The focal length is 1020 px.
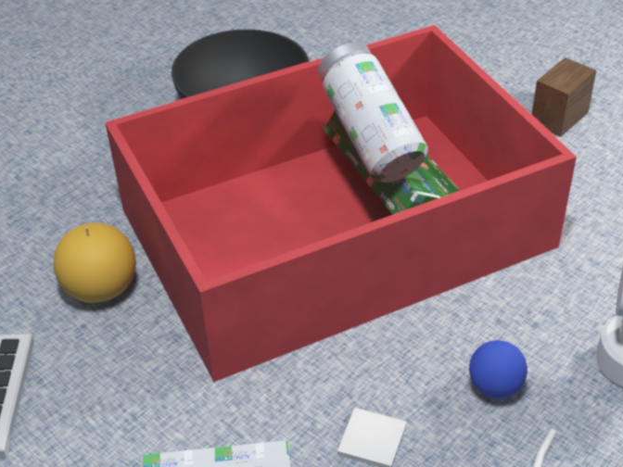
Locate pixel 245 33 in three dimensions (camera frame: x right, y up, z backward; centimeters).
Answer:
(-8.0, 24.2, -123.9)

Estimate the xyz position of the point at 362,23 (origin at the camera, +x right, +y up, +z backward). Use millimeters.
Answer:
(67, 279, -1358)

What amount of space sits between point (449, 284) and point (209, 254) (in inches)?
9.63

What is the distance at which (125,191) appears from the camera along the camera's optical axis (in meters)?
1.040

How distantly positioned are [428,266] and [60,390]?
0.357 metres

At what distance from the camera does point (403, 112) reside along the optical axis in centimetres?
98.5

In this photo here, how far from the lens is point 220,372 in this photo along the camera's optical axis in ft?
3.032

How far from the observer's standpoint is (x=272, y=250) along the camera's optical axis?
3.435 feet

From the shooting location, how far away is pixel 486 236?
0.976 meters

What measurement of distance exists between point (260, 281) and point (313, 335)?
0.355 feet

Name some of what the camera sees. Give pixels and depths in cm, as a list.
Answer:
- ball [498, 369]: 87.5 cm
- block [563, 95]: 113.8 cm
- tile [372, 438]: 87.3 cm
- jar [372, 112]: 97.7 cm

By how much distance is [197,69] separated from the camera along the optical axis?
123.0 centimetres

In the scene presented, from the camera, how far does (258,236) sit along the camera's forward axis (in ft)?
3.486

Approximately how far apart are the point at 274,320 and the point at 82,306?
0.212m

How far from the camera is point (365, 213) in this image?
1.084 meters
